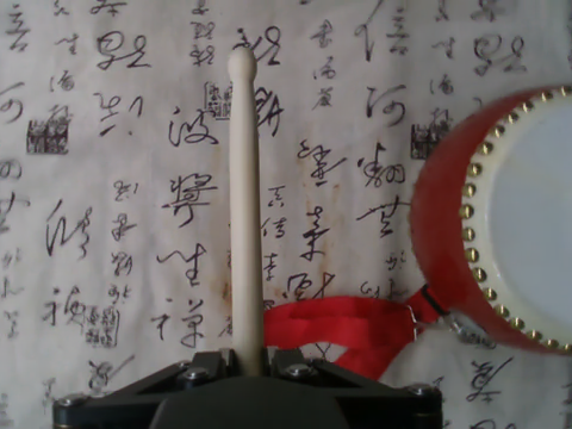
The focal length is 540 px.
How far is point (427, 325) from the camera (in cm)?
43.2
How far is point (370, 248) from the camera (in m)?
0.437
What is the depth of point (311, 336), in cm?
42.2
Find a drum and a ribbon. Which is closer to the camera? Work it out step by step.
Drum: pixel (540, 215), depth: about 32.5 cm
Ribbon: pixel (350, 328), depth: about 41.2 cm
Compare the depths: 32.5 < 41.2
Answer: drum
